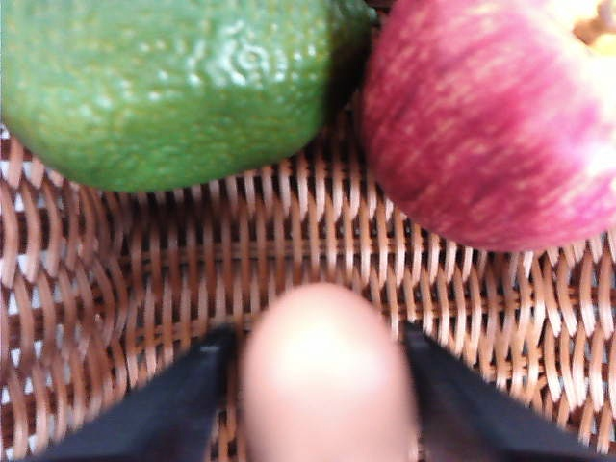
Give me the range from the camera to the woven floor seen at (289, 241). 13.5 cm
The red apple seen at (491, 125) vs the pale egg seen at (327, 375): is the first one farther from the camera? nope
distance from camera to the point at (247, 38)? 8.2 cm
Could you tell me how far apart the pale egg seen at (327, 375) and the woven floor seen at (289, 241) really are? 5.1 cm
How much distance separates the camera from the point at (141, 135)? 8.7 cm
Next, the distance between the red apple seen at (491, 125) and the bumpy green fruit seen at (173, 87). 5.7 cm
